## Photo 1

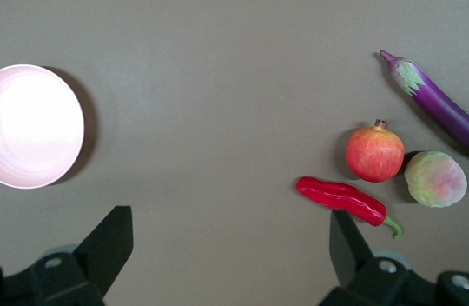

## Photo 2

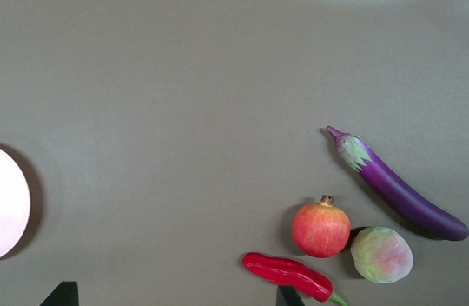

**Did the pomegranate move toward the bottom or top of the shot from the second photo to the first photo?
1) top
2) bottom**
1

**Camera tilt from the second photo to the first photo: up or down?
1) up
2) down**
2

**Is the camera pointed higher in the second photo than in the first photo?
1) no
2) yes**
2

